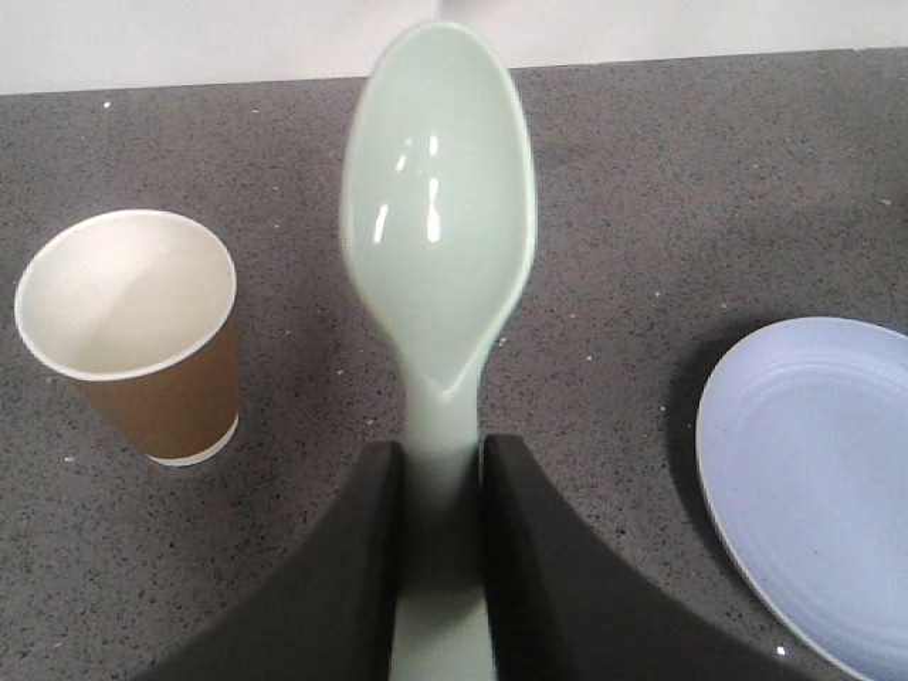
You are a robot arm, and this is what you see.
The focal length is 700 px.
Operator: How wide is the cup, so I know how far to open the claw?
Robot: 117 mm
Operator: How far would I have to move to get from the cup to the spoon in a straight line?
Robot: 276 mm
